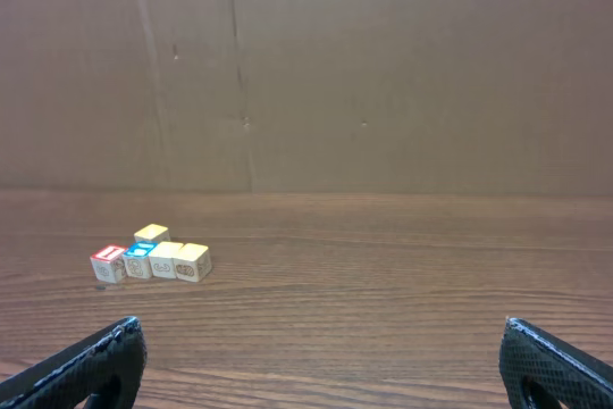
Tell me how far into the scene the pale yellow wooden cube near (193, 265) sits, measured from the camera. Maybe 41.0 cm.
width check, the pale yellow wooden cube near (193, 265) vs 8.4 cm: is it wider no
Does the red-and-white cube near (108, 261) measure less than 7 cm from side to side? yes
